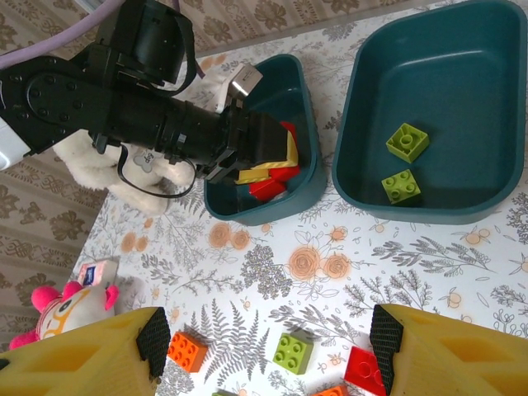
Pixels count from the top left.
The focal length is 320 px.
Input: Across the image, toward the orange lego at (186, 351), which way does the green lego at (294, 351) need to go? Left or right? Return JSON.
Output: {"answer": "left"}
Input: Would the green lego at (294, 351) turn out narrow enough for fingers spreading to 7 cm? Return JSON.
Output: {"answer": true}
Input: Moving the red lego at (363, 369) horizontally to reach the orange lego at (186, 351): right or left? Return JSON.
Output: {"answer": "left"}
